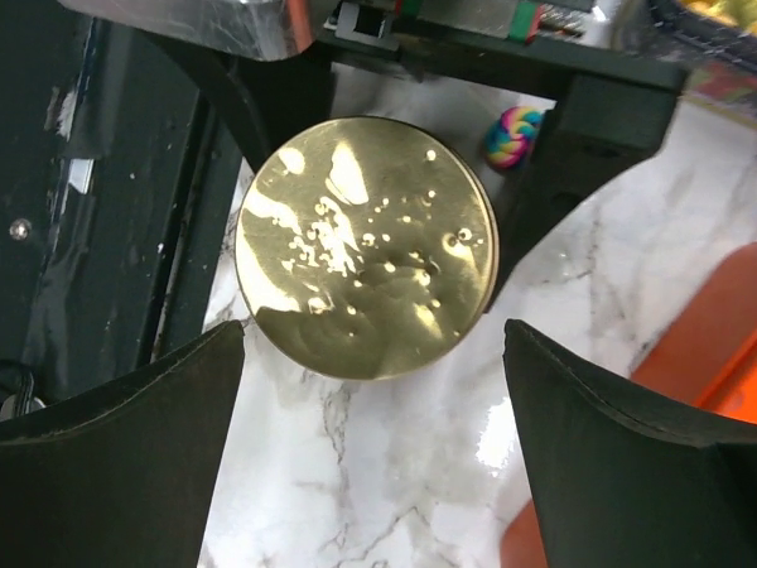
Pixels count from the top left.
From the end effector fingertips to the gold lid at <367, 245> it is 0.026 m.
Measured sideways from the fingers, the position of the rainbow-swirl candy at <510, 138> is 0.054 m to the right.
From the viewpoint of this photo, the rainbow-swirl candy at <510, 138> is 0.198 m away.
